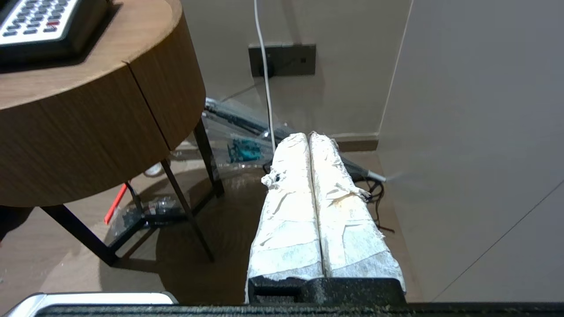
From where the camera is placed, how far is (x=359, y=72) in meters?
0.792

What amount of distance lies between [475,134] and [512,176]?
3.82 inches

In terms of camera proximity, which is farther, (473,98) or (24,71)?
(473,98)

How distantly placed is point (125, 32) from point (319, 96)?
57.4 cm

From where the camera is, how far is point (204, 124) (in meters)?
0.840

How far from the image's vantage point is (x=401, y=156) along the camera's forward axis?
2.508 ft

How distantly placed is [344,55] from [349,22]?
8.7cm

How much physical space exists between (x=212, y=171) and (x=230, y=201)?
4.83 inches

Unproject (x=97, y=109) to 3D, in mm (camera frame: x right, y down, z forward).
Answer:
(-212, -59, 324)

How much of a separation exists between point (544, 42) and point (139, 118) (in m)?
0.496

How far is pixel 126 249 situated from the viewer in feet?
2.620

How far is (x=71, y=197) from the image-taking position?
1.236ft

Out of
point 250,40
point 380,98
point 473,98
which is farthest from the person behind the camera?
point 380,98

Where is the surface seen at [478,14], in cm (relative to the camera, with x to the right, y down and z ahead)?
(30.1, -22.5, 42.7)

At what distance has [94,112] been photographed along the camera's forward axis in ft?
1.061

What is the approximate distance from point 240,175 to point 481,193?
686 millimetres

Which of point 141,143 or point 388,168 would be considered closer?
point 141,143

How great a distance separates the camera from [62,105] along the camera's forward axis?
297mm

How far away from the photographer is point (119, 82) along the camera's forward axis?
1.073 ft

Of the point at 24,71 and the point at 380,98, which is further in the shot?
the point at 380,98

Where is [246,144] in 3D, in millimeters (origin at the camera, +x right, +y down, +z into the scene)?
(-105, -49, 843)

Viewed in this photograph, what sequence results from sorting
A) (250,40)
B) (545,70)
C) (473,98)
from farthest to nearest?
(250,40) > (473,98) > (545,70)

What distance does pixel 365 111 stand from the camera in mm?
900
